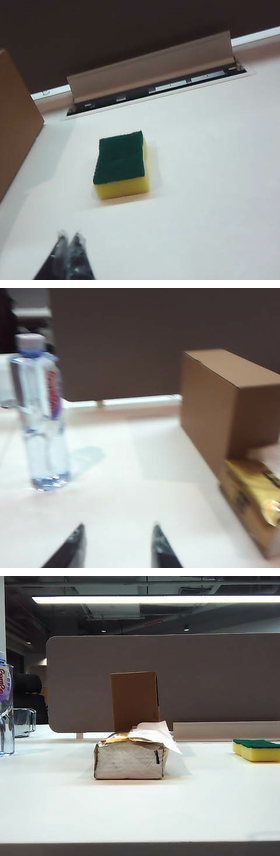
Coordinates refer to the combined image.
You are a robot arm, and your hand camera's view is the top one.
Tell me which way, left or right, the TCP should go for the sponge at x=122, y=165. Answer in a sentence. Compared with the jaws, the sponge at x=122, y=165 is off to the right.
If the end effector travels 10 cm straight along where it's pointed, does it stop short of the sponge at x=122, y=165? Yes
